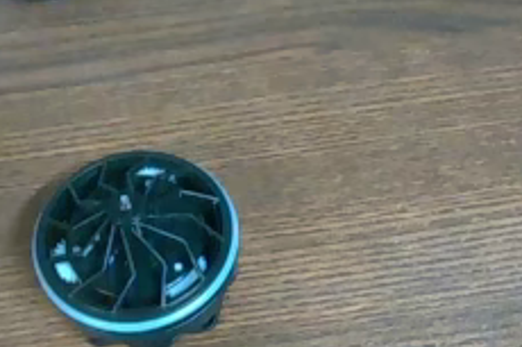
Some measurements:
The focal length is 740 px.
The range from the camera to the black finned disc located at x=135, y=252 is 0.184 metres.
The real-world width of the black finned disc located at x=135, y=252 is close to 0.052 metres.
